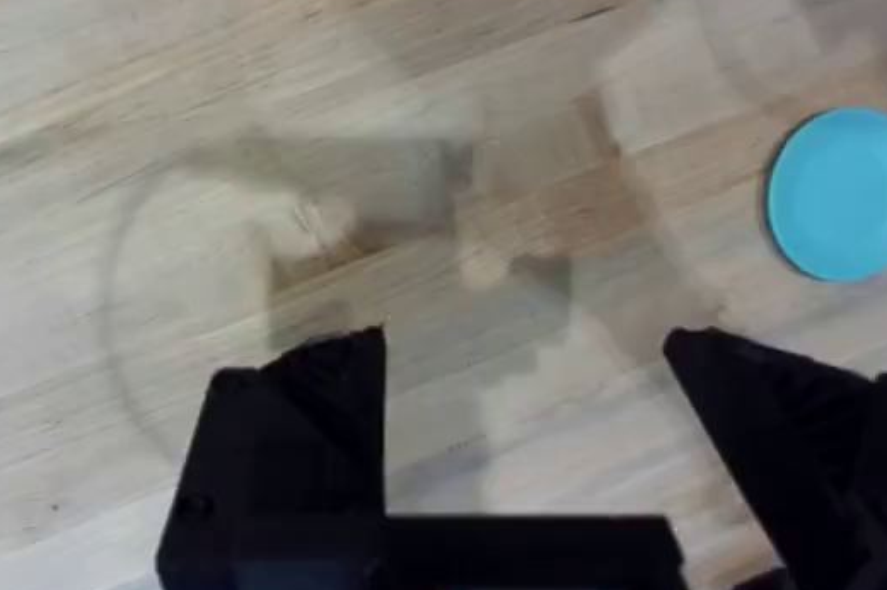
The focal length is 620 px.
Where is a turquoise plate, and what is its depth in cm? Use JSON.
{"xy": [846, 195], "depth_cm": 41.4}
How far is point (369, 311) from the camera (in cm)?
39.2
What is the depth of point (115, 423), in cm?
38.3
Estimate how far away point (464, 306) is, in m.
0.399
